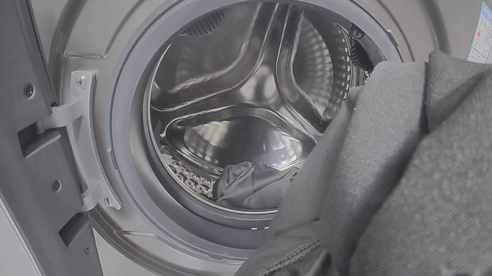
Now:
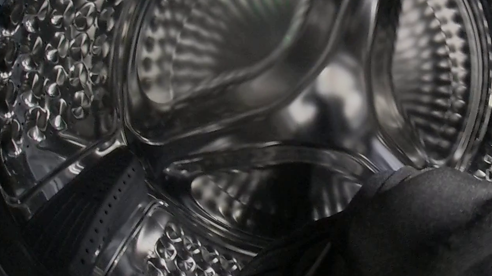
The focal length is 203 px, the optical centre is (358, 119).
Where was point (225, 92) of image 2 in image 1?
[209, 81]
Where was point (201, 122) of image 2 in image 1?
[196, 96]
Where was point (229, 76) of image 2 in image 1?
[209, 76]
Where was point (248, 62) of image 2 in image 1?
[220, 67]
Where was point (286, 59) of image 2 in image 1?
[239, 66]
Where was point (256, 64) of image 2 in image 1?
[224, 68]
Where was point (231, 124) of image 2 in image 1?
[211, 97]
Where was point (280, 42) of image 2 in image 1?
[236, 58]
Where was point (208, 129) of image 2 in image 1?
[199, 100]
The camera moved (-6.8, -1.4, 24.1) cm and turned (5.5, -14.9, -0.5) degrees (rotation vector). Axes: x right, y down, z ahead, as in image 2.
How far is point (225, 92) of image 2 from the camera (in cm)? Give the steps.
Match in image 1: (209, 81)
Lens distortion: too large to triangulate
Depth by eye ≈ 17.7 cm
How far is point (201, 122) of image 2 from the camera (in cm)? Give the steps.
Match in image 1: (196, 96)
Lens distortion: too large to triangulate
Depth by eye ≈ 18.0 cm
